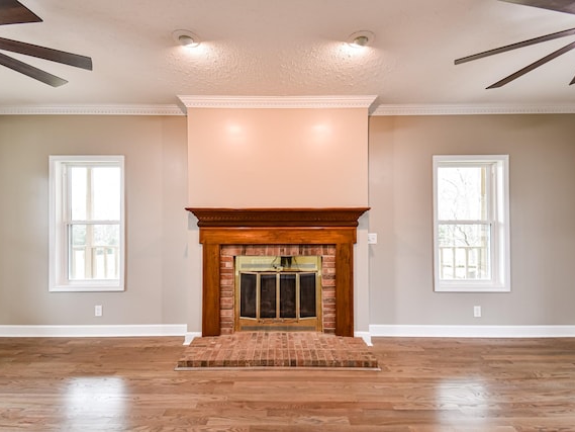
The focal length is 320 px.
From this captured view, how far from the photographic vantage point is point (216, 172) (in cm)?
340

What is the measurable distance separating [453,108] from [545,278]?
2211 mm

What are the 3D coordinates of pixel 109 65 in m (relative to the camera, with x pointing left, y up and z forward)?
(1.51, 1.27, 2.64)

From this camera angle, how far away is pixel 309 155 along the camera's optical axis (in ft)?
11.3

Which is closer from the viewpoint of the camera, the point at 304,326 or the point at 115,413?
the point at 115,413

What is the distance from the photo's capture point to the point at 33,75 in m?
2.10

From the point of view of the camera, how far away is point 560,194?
371 cm

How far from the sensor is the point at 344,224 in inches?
136

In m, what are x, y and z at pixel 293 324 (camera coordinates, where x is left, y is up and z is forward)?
(-0.06, -1.20, 3.53)

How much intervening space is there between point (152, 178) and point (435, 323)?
12.1 ft

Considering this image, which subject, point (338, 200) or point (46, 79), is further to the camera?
point (338, 200)

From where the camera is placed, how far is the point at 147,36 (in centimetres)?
224

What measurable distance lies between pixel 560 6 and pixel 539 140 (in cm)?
260

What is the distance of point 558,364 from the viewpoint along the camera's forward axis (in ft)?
9.85

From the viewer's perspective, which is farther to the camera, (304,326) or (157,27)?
(304,326)

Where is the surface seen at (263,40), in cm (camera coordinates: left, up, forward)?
(18, 129, 233)

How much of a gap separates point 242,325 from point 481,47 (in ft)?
11.0

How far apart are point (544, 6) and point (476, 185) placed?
253 cm

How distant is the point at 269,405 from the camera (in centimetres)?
231

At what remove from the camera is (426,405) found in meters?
2.35

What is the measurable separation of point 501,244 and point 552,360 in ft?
4.05
